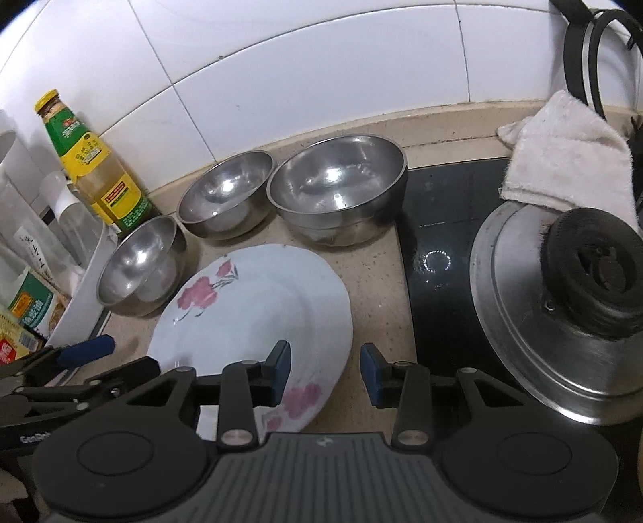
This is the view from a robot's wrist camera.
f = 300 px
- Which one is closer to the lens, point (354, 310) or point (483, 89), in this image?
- Point (354, 310).
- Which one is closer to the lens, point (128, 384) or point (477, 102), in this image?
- Point (128, 384).
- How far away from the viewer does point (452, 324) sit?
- 7.0 in.
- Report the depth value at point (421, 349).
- 6.9 in.
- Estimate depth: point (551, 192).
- 7.5 in.
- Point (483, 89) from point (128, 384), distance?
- 17.1 in.
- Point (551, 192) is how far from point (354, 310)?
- 7.9 in.
